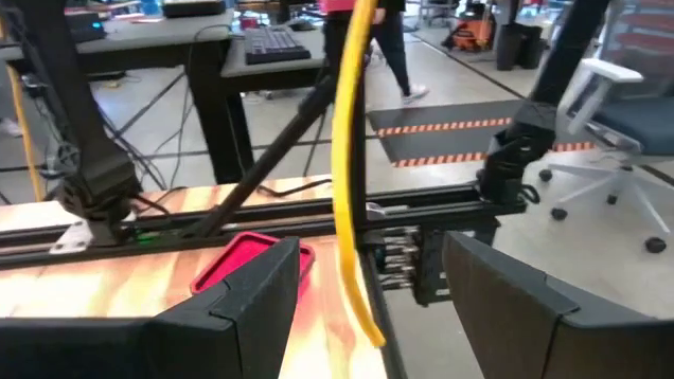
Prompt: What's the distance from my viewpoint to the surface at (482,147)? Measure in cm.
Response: 228 centimeters

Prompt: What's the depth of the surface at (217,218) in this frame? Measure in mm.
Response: 509 millimeters

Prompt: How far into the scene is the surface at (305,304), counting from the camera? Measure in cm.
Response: 43 centimeters

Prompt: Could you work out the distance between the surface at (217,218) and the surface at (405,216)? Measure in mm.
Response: 291 millimeters

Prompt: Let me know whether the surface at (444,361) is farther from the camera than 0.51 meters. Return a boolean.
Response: true

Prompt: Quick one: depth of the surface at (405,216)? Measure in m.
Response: 0.56 meters

